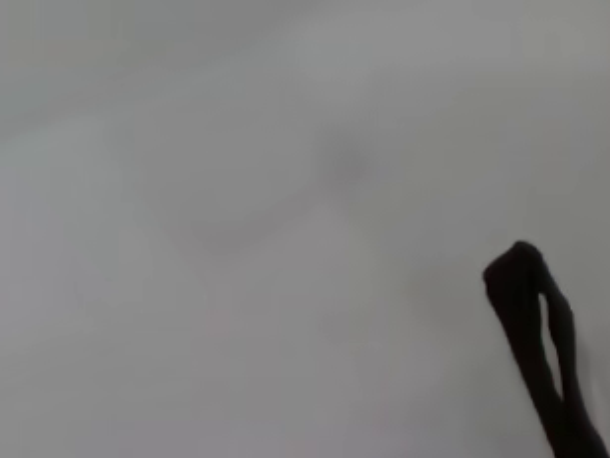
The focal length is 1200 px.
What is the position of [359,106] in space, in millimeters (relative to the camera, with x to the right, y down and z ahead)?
(13, -29, 282)

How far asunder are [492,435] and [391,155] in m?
0.070

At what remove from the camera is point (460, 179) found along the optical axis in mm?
269

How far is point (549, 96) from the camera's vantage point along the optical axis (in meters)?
0.279

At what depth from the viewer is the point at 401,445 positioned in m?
0.239

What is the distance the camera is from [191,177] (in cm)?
27.5

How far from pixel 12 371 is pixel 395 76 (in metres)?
0.111

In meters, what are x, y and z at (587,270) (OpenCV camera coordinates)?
(0.060, 0.009, 0.256)

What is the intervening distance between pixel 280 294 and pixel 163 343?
0.027 meters

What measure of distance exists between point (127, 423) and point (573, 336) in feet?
0.309

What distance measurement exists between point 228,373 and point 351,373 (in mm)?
26

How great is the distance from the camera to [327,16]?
29.7 centimetres

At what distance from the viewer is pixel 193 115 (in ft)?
0.932

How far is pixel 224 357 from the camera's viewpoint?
9.91 inches

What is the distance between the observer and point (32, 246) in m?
0.268

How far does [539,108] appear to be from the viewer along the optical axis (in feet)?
0.912

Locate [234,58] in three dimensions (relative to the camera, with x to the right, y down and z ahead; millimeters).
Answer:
(-17, -41, 292)

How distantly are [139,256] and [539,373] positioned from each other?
90 millimetres
